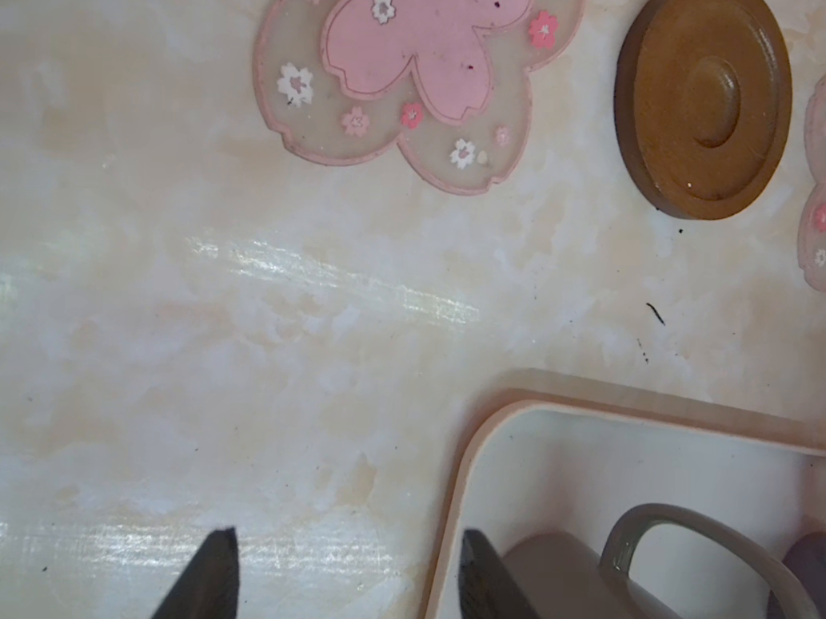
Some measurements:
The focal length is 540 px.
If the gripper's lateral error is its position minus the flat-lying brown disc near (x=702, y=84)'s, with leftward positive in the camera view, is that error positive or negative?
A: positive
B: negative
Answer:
A
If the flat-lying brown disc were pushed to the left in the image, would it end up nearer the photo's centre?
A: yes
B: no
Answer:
A
